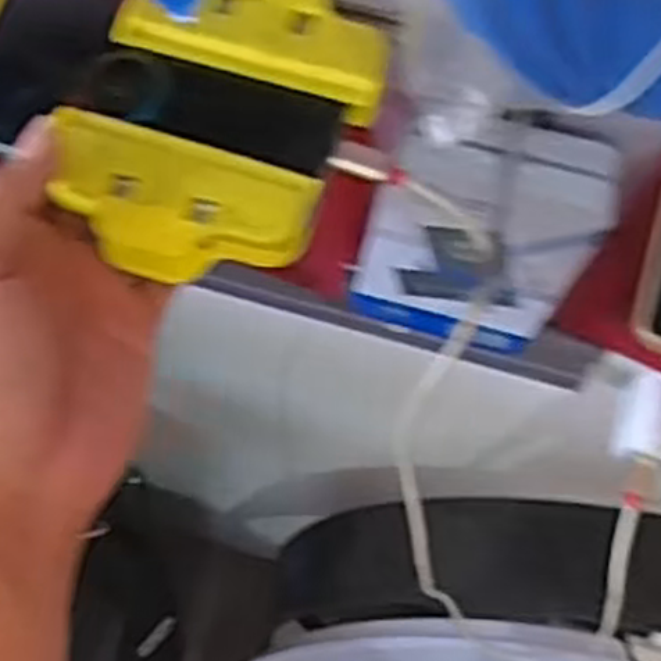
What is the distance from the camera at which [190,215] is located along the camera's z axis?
37.8 cm

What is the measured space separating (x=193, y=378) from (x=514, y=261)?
19.15 inches

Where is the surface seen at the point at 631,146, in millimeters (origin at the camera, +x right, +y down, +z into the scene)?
(119, -72, 457)

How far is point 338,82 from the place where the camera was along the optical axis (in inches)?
15.76

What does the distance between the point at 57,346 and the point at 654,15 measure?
0.201 metres

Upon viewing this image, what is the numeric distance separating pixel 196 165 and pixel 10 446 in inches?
4.75

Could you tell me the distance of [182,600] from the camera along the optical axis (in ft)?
4.250

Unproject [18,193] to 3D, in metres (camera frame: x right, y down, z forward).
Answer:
(-0.104, -0.046, 0.353)

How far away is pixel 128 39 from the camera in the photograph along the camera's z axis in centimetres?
40.6

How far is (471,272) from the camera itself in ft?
1.669

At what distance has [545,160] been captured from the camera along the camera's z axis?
17.29 inches

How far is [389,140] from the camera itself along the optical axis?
1.369 ft

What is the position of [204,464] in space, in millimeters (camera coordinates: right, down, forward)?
(-125, 134, 1060)

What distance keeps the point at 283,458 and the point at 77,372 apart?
660 mm

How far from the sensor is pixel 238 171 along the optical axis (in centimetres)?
38.3

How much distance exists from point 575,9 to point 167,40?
0.163 metres

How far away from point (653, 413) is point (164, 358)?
44.2 centimetres

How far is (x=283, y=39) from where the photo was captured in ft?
1.330
